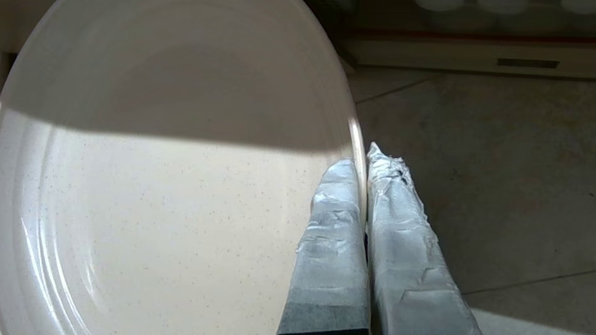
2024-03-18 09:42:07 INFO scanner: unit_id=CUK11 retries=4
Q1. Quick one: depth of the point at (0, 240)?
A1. 204mm

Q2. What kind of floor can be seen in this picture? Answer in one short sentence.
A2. The floor looks like it is made of large tiles with thin lines between them.

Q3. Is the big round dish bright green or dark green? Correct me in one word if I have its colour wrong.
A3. Cream

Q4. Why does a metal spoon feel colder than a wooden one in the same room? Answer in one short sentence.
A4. Metal conducts heat away from your hand faster than wood does.

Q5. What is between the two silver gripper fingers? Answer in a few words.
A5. The rim of the plate

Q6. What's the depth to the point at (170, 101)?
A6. 197mm

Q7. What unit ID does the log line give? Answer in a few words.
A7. The unit ID is CUK11.

